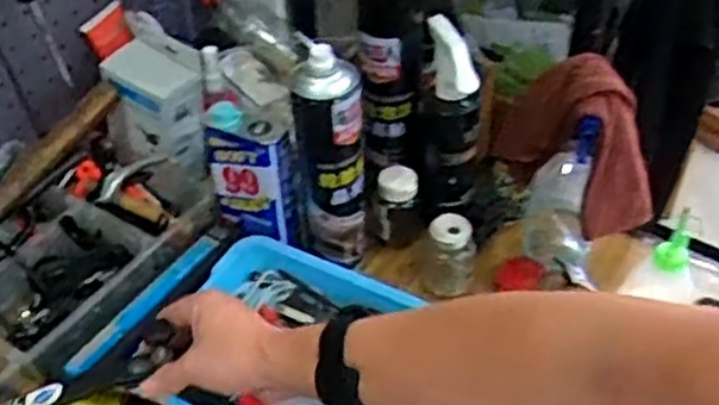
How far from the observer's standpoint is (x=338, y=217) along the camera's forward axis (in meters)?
0.845

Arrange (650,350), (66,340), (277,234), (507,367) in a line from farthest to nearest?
(277,234), (66,340), (507,367), (650,350)

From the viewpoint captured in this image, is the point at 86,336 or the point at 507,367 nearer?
the point at 507,367

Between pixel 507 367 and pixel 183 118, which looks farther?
pixel 183 118

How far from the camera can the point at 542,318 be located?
16.22 inches

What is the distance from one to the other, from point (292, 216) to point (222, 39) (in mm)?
297

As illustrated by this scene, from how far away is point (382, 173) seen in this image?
88.8 centimetres

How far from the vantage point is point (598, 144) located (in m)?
0.780

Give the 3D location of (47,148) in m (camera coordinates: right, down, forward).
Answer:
(-0.333, -0.057, 0.858)

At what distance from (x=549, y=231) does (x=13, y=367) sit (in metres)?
0.585

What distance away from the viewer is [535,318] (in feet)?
1.361

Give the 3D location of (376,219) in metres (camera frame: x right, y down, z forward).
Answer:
(0.018, 0.020, 0.920)

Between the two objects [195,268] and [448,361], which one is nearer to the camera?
[448,361]

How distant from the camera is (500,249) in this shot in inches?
36.78

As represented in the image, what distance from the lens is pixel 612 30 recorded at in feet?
4.193

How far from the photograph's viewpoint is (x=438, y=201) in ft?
2.981

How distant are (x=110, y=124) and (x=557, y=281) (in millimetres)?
537

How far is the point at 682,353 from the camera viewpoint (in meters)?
0.364

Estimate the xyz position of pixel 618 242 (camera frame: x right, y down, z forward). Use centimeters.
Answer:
(28.3, 4.5, 92.7)

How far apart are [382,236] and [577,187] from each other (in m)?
0.223

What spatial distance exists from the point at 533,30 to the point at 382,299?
1.276 ft

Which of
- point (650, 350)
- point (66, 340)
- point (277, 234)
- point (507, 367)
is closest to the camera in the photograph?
point (650, 350)

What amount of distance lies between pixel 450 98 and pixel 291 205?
7.69 inches
